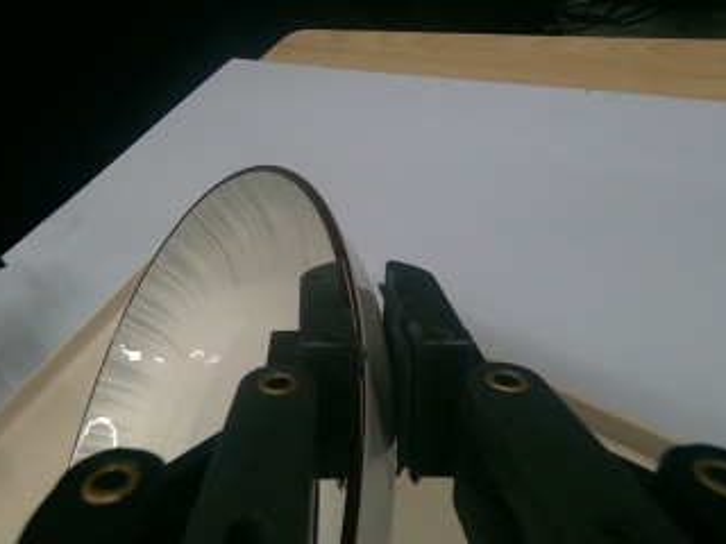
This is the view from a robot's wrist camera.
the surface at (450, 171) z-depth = 33.8 cm
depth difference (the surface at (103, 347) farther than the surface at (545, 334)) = 7.1 cm
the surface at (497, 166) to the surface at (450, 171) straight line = 3.0 cm
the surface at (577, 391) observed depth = 22.7 cm
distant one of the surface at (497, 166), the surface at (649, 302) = the surface at (497, 166)
